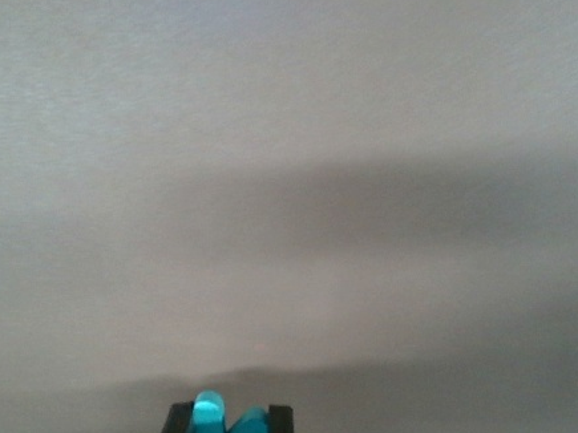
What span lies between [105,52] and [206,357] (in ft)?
0.360

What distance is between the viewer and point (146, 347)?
181mm

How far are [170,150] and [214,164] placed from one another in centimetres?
1.5

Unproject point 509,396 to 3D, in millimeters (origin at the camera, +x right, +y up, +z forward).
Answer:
(80, -65, 185)

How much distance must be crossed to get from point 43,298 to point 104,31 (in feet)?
0.309

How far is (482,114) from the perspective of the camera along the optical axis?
0.565 ft

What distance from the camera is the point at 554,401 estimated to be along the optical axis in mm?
185

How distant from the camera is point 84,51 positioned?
16.8cm

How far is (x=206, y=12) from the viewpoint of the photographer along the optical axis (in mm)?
168

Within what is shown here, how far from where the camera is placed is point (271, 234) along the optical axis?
17.6cm

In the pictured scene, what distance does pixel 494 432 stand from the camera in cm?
18.7

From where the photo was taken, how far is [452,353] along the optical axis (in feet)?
0.600

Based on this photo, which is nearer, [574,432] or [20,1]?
[20,1]

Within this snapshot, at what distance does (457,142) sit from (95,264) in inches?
5.13

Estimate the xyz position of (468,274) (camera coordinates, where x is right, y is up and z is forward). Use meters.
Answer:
(0.062, -0.020, 0.179)

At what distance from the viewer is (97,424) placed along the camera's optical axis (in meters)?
0.185

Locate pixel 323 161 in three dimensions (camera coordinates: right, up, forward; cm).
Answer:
(1.1, 1.8, 17.4)

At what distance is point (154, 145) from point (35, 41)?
0.167 ft

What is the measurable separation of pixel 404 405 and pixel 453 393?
0.018 metres
